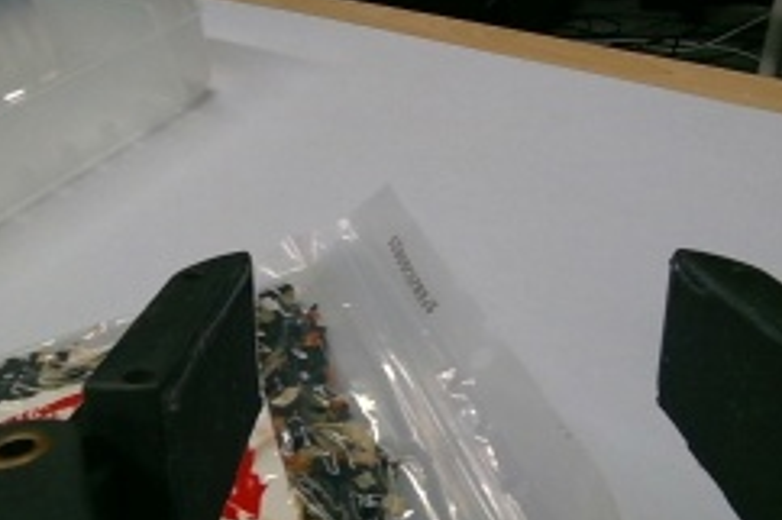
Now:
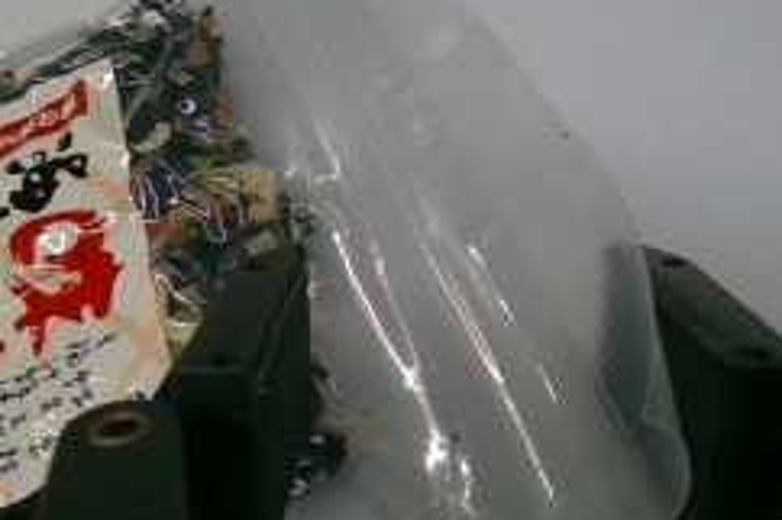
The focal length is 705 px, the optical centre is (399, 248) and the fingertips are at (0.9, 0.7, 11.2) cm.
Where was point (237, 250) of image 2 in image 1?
[349, 482]
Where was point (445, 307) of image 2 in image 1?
out of view
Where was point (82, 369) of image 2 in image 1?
out of view
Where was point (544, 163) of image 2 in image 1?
[555, 452]
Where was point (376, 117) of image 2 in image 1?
[439, 402]
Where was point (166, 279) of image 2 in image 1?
[301, 497]
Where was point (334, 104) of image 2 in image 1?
[408, 388]
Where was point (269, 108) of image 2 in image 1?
[361, 383]
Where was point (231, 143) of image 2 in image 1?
[340, 406]
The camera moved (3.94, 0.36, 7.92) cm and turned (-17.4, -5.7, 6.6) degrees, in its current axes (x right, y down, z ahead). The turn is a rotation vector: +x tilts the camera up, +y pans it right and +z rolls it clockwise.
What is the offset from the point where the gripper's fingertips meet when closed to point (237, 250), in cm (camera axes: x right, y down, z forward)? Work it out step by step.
Match in image 1: (349, 482)
Lens distortion: small
With the camera's turn undone = (349, 482) rotated by (17.4, 5.7, -6.6) degrees = (434, 260)
Shift in x = 434 - 237 = 197 px
Pixels from centre = 434 - 399 = 35 px
Depth = (focal length × move right - pixels from centre × move ahead) / shift = (705 × 3.94 - 35 × 7.92) / 197 = (2777.7 - 277.2) / 197 = 2500.5 / 197 = 12.7 cm
Right of the camera = (x - centre x) × depth / focal length = (237 - 399) × 12.7 / 705 = -2.9 cm
Down from the camera = (y - centre y) × depth / focal length = (250 - 248) × 12.7 / 705 = 0.0 cm
From the fingertips = (right, down, depth) - fingertips = (-2.9, 0.0, 12.7) - (0.9, 0.7, 11.2) = (-3.8, -0.7, 1.5) cm
If I closed now, would that point be between the fingertips? no
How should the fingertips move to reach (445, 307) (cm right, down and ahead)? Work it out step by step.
Match in image 1: out of view, so can't triangulate
Depth ≈ 9.7 cm
Right of the camera = (x - centre x) × depth / focal length = (445 - 399) × 9.7 / 705 = 0.6 cm
Down from the camera = (y - centre y) × depth / focal length = (307 - 248) × 9.7 / 705 = 0.8 cm
From the fingertips = (right, down, depth) - fingertips = (0.6, 0.8, 9.7) - (0.9, 0.7, 11.2) = (-0.3, 0.1, -1.5) cm
If I closed now, would that point be between the fingertips? yes
